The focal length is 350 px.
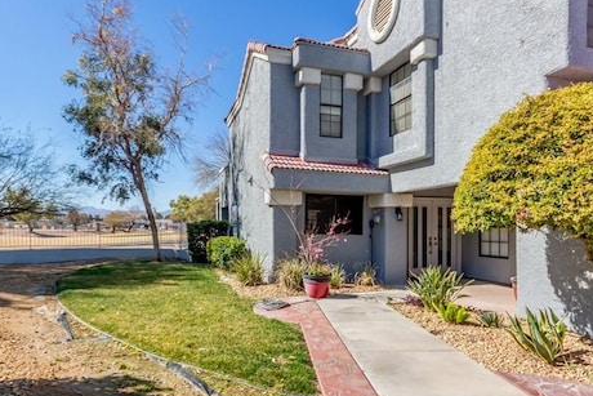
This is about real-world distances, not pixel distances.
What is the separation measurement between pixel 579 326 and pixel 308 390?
5.54 meters

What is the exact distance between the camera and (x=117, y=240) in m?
24.4

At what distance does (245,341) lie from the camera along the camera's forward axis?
601 cm

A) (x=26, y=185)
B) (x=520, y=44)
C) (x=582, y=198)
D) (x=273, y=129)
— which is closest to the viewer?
(x=582, y=198)

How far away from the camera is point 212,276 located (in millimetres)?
12977

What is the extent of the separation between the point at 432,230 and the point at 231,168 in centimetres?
1050

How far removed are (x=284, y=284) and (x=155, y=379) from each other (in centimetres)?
594

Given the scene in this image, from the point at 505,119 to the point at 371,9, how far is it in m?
7.75

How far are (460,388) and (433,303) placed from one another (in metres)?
3.78

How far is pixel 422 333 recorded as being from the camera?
6643 millimetres

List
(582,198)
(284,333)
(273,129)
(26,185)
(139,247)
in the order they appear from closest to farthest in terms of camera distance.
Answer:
(582,198), (284,333), (273,129), (26,185), (139,247)

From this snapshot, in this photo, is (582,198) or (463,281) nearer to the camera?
(582,198)

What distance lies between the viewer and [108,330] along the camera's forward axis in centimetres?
655

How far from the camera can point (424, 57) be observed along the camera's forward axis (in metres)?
10.1

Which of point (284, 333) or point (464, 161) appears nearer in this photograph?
point (284, 333)

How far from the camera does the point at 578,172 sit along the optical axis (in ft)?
16.8

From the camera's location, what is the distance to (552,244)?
700 centimetres

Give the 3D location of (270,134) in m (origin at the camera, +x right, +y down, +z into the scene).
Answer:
(-0.93, -2.12, 12.23)

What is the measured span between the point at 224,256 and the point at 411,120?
28.5ft

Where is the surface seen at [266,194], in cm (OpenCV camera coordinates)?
(-101, -9, 1145)

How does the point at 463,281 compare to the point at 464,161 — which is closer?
the point at 464,161

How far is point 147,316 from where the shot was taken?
753 centimetres

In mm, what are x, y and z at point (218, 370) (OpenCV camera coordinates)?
(-1135, 2504, 4843)
